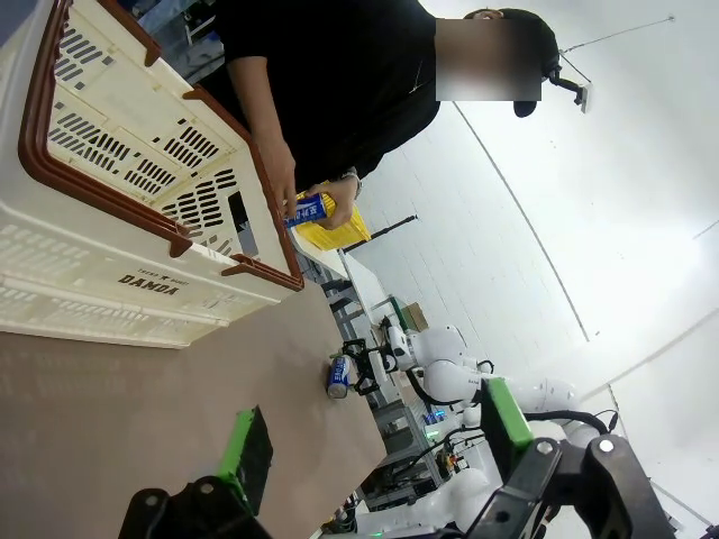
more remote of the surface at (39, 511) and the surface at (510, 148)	surface at (510, 148)
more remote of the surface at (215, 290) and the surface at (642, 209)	surface at (642, 209)
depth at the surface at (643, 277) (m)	3.5
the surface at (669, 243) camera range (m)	3.4
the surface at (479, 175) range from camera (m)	4.0
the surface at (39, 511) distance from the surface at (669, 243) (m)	4.8
